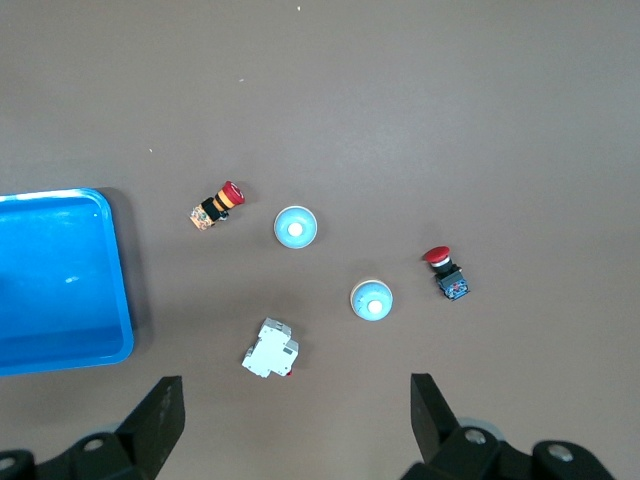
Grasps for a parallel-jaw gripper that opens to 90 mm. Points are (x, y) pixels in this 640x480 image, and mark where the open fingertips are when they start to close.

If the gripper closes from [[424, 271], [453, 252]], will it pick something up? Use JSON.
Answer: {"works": true}

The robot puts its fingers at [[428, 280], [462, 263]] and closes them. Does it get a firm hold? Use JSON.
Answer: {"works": true}

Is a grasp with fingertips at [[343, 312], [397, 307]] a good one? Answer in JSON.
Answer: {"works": true}

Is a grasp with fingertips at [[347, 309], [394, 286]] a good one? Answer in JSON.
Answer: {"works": true}

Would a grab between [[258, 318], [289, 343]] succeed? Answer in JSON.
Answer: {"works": false, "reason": "finger_hits_object"}

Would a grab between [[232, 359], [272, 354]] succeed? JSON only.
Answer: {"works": false, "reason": "finger_hits_object"}

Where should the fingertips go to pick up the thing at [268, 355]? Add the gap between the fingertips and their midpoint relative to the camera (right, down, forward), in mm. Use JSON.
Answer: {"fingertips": [[252, 336], [299, 362]], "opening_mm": 83, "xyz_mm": [-71, 167, 601]}

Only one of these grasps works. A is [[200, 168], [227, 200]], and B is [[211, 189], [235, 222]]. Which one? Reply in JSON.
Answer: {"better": "B", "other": "finger_hits_object"}

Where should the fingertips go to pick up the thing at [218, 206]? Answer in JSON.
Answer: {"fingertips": [[206, 191], [233, 223]]}

